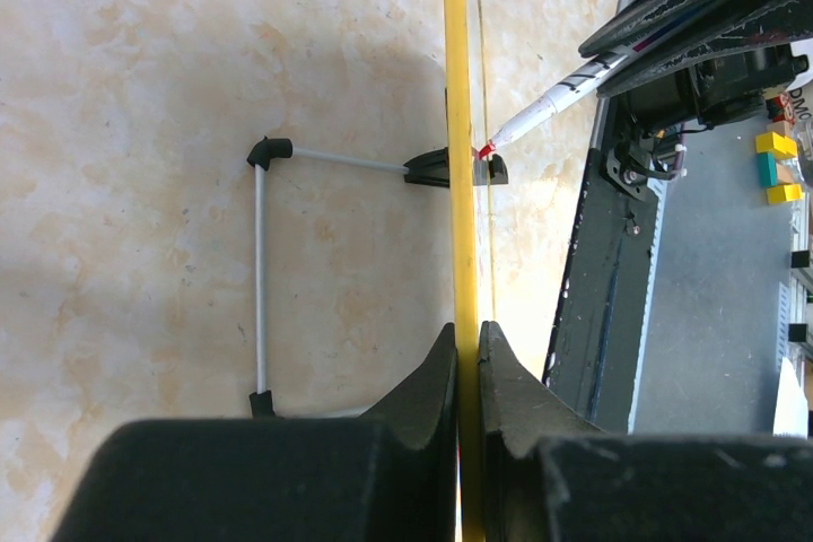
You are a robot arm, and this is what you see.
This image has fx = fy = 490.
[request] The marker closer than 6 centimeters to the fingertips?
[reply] no
